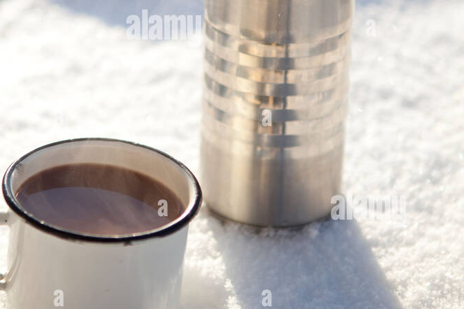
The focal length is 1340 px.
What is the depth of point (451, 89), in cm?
80.4
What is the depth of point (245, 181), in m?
0.66
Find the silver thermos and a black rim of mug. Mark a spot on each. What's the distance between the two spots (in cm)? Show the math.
Silver thermos: at (279, 32), depth ≈ 63.0 cm
Black rim of mug: at (103, 238), depth ≈ 53.8 cm
Offset in the image plane ≈ 11.5 cm
Depth offset = 63.0 - 53.8 = 9.2 cm
Straight-line distance = √(offset in the image plane² + depth offset²) = √(11.5² + 9.2²) = 14.7 cm
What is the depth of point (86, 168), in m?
0.60
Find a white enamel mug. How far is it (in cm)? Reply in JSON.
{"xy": [91, 269], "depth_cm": 54.2}
